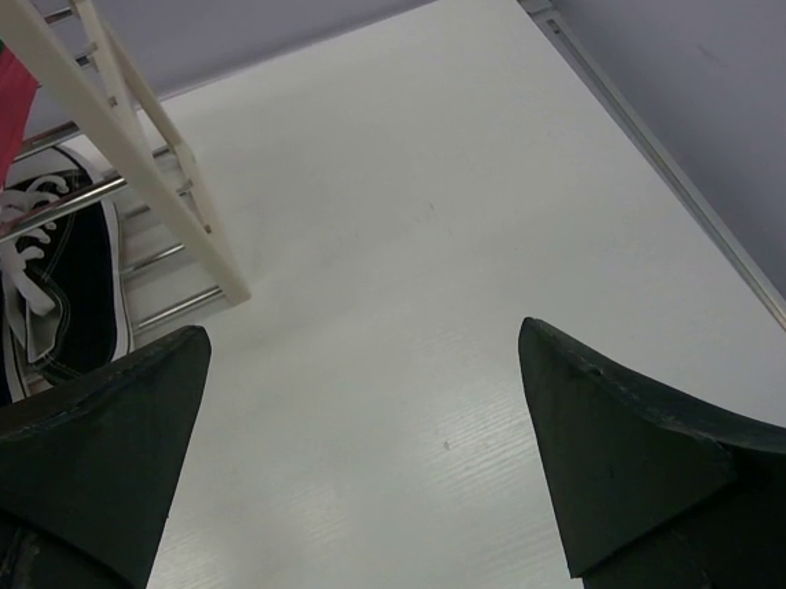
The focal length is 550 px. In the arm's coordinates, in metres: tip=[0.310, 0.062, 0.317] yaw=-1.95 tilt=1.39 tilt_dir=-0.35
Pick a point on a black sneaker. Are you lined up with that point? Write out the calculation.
Black sneaker: pixel (68, 330)
Where the gripper would land if lowered vertically: (423, 485)
Error right in the picture ≈ -0.244 m
Error up in the picture ≈ 0.093 m
Picture right, in the arm's axes = (cos(yaw), sin(yaw)) = (cos(-1.95), sin(-1.95)) = (-0.370, -0.929)
Picture up, in the arm's axes = (-sin(yaw), cos(yaw)) = (0.929, -0.370)
Move = error right · picture right + error up · picture up = -0.244 · (-0.370, -0.929) + 0.093 · (0.929, -0.370) = (0.177, 0.192) m
Target = tip + move = (0.310, 0.062) + (0.177, 0.192) = (0.487, 0.254) m
Length of the move = √(0.177² + 0.192²) = 0.261 m
Lined up (within 0.02 m)? 0.261 ≥ 0.02, so no
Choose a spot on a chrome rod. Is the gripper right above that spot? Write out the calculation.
Chrome rod: pixel (199, 299)
Where the gripper would land if lowered vertically: (423, 485)
Error right in the picture ≈ -0.191 m
Error up in the picture ≈ 0.156 m
Picture right, in the arm's axes = (cos(yaw), sin(yaw)) = (cos(-1.95), sin(-1.95)) = (-0.370, -0.929)
Picture up, in the arm's axes = (-sin(yaw), cos(yaw)) = (0.929, -0.370)
Move = error right · picture right + error up · picture up = -0.191 · (-0.370, -0.929) + 0.156 · (0.929, -0.370) = (0.216, 0.120) m
Target = tip + move = (0.310, 0.062) + (0.216, 0.120) = (0.526, 0.182) m
Length of the move = √(0.216² + 0.120²) = 0.247 m
Lined up (within 0.02 m)? 0.247 ≥ 0.02, so no
